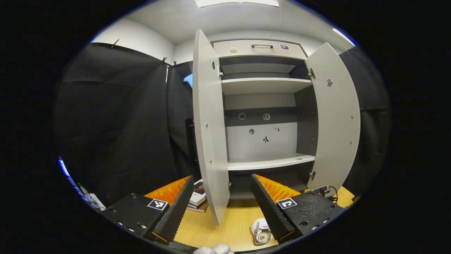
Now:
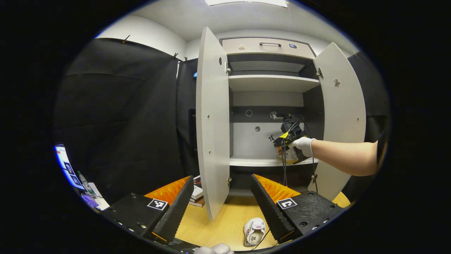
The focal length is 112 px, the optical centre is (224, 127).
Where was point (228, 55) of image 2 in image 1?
[220, 59]
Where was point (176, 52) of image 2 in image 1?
[165, 56]
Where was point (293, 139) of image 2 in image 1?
moved
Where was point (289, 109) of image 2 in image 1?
[281, 109]
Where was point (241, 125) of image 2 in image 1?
[235, 129]
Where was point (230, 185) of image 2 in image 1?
[231, 189]
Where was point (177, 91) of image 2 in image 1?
[167, 97]
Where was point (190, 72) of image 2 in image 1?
[179, 76]
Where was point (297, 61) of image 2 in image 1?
[289, 62]
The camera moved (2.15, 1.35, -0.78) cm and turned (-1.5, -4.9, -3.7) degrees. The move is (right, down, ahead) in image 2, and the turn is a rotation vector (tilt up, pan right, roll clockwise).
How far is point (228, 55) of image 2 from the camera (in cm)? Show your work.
Same point in image 1: (220, 59)
Lens distortion: too large to triangulate
Depth ≈ 46.5 cm
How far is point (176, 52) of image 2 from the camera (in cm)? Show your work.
Same point in image 1: (165, 56)
Lens distortion: too large to triangulate
Depth ≈ 128.1 cm
